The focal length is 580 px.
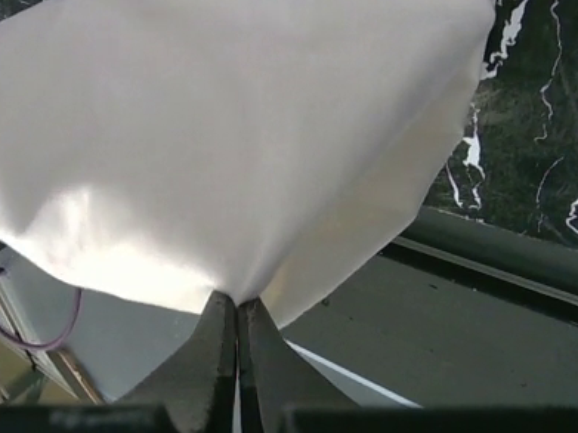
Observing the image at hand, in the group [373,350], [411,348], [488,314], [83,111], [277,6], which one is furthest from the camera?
[373,350]

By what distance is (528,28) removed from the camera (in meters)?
0.237

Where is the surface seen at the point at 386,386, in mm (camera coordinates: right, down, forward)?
(69, 121, 415)

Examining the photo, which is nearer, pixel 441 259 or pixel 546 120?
pixel 546 120

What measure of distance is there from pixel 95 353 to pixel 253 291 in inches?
28.34

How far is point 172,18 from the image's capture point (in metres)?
0.245

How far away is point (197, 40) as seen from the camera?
229mm

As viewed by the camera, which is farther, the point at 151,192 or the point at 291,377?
the point at 151,192

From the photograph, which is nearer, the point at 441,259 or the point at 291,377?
the point at 291,377

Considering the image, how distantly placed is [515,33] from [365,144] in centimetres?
10.5

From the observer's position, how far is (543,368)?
1.057ft

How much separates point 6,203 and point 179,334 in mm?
416

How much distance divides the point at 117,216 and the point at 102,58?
9.3 centimetres

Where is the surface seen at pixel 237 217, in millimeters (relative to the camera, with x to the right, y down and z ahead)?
(-15, 0, 161)

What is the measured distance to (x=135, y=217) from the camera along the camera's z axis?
0.167 m

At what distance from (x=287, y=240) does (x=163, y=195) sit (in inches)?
1.68

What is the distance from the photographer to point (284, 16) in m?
0.226

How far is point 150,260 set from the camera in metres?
0.160

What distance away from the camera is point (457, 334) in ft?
1.142

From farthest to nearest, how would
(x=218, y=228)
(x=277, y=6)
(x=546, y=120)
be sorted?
(x=546, y=120)
(x=277, y=6)
(x=218, y=228)

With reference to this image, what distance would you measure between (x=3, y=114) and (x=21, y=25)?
0.071 m

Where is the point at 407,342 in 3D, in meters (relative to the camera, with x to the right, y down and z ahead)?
(0.075, 0.081, 0.377)

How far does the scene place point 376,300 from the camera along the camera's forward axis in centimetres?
37.4
